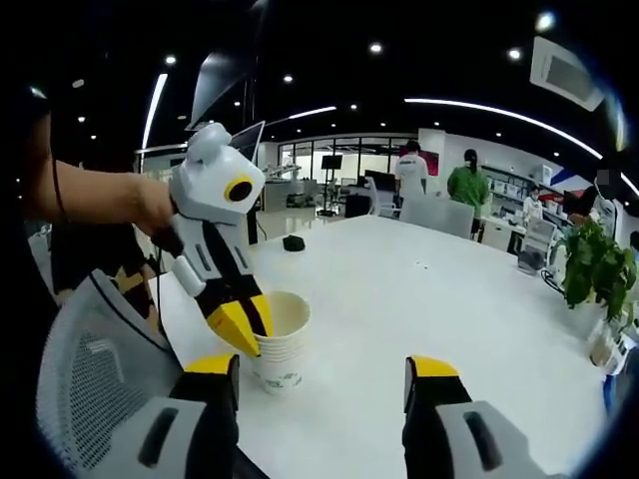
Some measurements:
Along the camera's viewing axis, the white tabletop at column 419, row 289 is 45 centimeters out.
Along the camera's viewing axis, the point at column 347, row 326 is 33 centimeters out.
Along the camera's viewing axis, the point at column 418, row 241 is 80 centimeters out.
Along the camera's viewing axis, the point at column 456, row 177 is 186 centimeters out.
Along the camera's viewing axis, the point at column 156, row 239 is 16 centimeters out.
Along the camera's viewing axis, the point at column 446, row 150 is 386 centimeters out.
